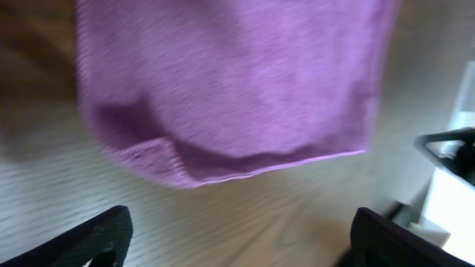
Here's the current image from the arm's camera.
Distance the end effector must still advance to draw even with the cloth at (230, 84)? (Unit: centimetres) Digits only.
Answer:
10.8
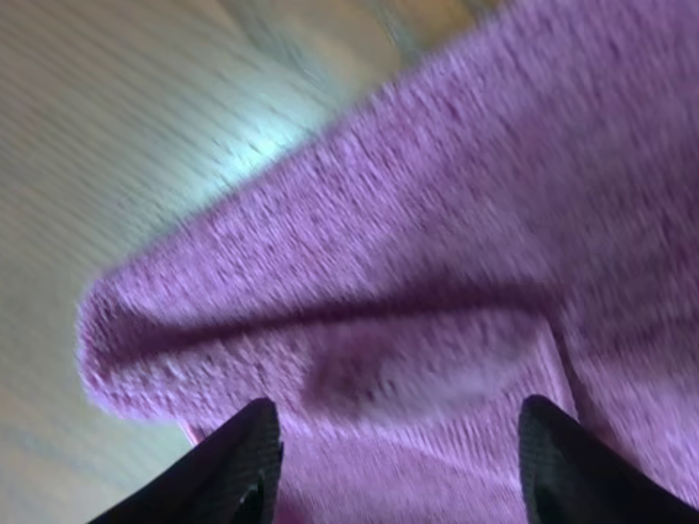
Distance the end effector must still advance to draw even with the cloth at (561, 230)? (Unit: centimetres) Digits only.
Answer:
3.3
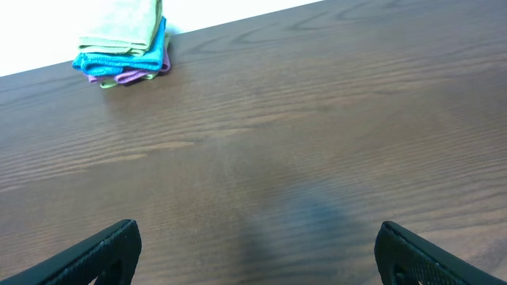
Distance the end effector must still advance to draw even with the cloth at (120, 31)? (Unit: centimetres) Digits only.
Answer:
34.5
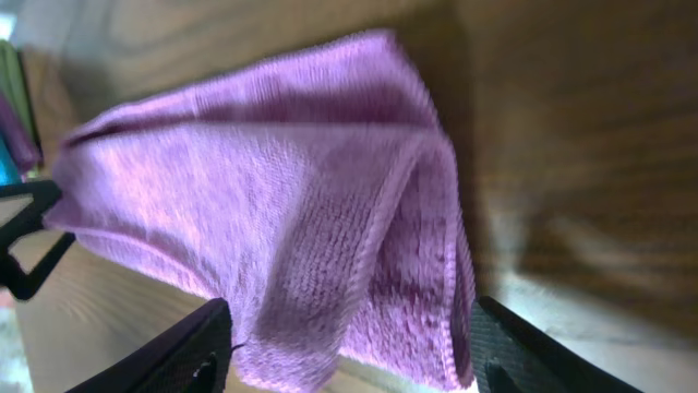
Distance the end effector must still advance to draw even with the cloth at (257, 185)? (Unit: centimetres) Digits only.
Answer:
6.2
